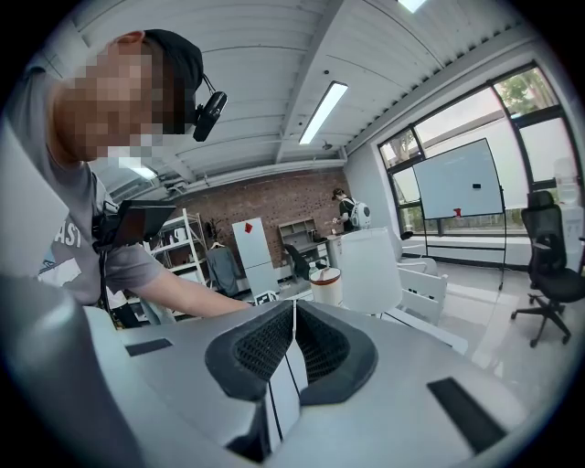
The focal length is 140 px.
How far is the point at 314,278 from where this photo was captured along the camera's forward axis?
529 mm

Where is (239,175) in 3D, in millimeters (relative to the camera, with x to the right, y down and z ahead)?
(-1118, -1185, 2594)

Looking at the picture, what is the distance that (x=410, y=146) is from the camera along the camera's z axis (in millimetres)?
1992

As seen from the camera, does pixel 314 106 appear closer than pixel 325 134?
Yes

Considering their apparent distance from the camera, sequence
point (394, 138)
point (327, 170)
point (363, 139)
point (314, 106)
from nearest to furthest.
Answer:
point (314, 106) → point (394, 138) → point (363, 139) → point (327, 170)

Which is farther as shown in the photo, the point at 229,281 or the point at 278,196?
the point at 278,196

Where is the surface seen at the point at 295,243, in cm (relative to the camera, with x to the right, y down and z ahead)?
(3.8, 24.0, 321.4)

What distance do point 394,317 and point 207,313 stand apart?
2.209ft

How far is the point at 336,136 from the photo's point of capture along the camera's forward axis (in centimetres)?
264.5

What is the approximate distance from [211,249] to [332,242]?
2431mm

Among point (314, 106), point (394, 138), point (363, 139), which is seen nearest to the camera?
point (314, 106)

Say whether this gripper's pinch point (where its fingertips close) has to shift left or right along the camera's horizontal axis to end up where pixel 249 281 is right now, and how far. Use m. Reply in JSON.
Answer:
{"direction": "left", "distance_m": 0.806}

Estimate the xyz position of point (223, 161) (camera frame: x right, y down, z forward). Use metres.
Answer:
(-1.481, -1.513, 2.544)

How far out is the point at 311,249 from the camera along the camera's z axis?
307.6 cm

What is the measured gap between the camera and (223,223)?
2882 mm

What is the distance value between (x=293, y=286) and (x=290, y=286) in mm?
84

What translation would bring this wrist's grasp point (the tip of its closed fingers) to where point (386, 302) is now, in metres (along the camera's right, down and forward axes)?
(0.207, 0.097, 0.146)

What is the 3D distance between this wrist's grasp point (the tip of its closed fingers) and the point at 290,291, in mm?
2724

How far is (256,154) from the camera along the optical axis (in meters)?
2.672

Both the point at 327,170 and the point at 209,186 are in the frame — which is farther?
the point at 327,170

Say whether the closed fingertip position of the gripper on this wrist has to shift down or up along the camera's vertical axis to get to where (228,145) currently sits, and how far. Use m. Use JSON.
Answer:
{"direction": "up", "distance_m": 1.617}

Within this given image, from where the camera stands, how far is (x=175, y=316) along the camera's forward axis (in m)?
2.078

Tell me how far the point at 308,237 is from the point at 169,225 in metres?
2.982

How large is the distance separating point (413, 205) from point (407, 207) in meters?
0.161

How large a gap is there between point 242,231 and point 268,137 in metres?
1.793

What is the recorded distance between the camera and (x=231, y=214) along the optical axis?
2932mm

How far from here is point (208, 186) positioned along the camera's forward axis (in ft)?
8.480
